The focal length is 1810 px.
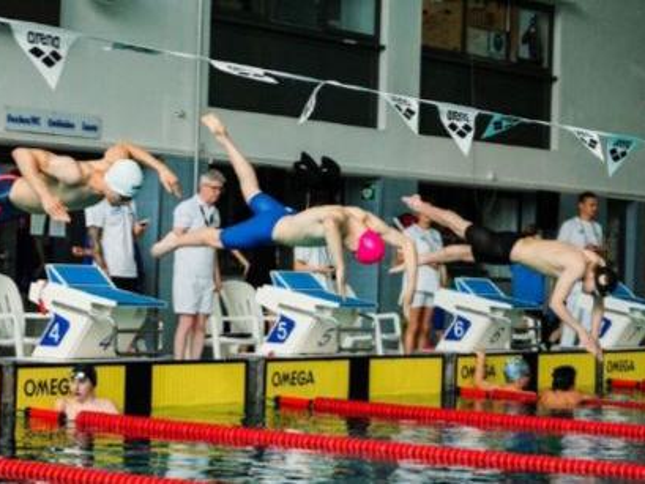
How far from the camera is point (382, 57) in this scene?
2020cm

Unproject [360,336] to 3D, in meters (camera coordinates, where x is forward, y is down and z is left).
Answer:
(16.54, 0.86, -0.35)

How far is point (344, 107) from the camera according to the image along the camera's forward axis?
19.9 m

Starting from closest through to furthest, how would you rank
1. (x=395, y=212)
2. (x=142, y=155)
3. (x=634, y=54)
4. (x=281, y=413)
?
(x=142, y=155) < (x=281, y=413) < (x=395, y=212) < (x=634, y=54)

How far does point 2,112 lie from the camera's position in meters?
15.7

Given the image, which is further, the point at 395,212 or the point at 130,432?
the point at 395,212

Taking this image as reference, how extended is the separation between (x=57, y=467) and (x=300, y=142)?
10166 millimetres

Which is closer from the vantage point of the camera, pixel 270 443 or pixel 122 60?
pixel 270 443

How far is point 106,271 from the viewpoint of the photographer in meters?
15.2

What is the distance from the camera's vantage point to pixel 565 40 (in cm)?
2292

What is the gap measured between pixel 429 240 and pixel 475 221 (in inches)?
201

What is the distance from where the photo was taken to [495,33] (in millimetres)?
22112

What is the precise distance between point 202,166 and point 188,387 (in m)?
4.62

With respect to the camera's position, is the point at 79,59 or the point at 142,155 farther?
the point at 79,59

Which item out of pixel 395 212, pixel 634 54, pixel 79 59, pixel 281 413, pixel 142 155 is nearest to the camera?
pixel 142 155

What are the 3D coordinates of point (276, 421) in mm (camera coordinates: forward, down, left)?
(12824, 1275, 324)

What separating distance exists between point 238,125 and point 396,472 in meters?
8.71

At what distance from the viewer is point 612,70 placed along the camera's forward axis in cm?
2382

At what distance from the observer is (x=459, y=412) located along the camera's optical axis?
13.5 metres

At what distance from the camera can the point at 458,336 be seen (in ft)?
57.5

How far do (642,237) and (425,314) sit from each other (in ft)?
25.5

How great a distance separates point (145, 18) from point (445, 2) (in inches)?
207

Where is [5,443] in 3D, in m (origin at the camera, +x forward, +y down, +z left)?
(10.69, 1.20, 1.88)
